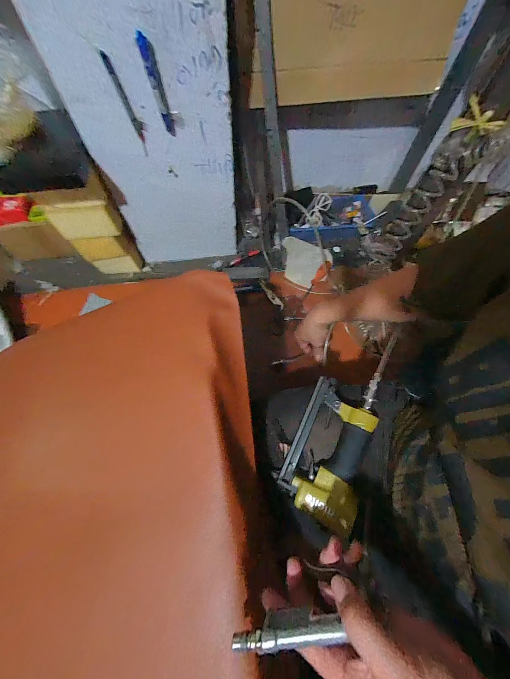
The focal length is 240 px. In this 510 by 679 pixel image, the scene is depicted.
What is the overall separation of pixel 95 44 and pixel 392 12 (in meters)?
0.628

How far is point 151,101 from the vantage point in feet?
1.549

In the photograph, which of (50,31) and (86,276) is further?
(86,276)

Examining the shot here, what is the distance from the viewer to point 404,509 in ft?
0.913

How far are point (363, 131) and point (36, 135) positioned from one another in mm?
881

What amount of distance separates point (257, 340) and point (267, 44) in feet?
2.138

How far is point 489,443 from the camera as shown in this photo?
7.62 inches

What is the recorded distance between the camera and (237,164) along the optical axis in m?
0.741

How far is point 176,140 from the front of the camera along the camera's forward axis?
1.769 feet

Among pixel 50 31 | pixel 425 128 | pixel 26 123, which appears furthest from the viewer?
pixel 425 128

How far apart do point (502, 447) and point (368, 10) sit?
0.850 meters

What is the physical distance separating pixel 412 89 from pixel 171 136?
0.685 metres

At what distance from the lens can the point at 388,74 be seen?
0.623 meters

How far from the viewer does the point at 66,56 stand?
40.9 cm

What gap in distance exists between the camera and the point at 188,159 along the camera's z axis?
0.577 meters

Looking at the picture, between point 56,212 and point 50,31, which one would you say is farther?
point 56,212

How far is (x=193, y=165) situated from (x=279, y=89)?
28.0 cm

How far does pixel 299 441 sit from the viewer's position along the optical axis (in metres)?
0.384

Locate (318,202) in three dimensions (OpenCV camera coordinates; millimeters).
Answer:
(232, -503, 882)

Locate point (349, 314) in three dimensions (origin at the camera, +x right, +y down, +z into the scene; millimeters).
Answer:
(183, -48, 464)

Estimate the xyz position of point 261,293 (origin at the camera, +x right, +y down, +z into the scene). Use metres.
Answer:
(0.020, -0.150, 0.774)

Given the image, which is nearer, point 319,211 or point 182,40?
point 182,40

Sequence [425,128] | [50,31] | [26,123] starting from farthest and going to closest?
[425,128] > [26,123] > [50,31]
